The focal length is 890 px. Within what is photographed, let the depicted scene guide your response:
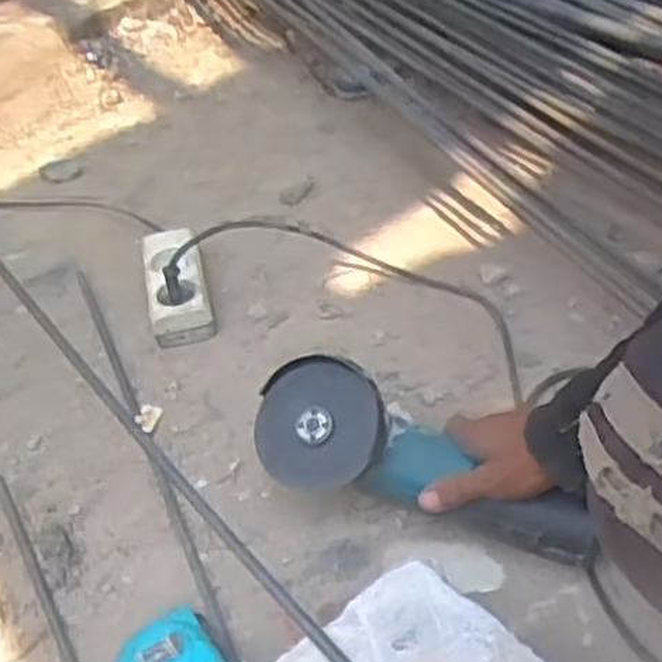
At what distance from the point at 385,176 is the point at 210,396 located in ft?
1.239

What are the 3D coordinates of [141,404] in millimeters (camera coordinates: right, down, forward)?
(-173, 68, 826)

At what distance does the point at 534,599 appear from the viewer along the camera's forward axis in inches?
25.12

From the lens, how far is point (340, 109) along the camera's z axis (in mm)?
1181

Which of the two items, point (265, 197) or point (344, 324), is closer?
point (344, 324)

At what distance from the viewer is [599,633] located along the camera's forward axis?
61.5 cm

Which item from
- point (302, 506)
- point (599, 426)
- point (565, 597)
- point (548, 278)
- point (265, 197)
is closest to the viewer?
point (599, 426)

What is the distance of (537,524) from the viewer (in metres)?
0.626

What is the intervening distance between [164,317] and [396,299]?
22.8cm

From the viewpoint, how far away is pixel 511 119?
95.4cm

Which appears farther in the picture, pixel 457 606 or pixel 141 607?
pixel 141 607

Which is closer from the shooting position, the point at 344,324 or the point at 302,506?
the point at 302,506

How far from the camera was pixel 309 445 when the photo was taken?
0.678 meters

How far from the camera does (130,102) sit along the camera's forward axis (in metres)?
1.240

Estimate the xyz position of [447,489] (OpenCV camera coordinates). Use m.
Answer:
(0.085, 0.115, 0.643)

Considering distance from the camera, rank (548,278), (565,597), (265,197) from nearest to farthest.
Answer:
(565,597)
(548,278)
(265,197)

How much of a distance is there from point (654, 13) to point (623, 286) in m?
0.357

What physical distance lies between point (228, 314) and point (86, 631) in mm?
346

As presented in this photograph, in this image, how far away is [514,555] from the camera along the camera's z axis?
662 millimetres

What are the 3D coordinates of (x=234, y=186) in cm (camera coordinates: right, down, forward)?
(-11.3, -17.0, 106.6)

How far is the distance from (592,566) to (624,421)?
37.7 cm

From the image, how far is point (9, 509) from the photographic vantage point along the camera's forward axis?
0.771 m

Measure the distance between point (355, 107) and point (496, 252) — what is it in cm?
36.8
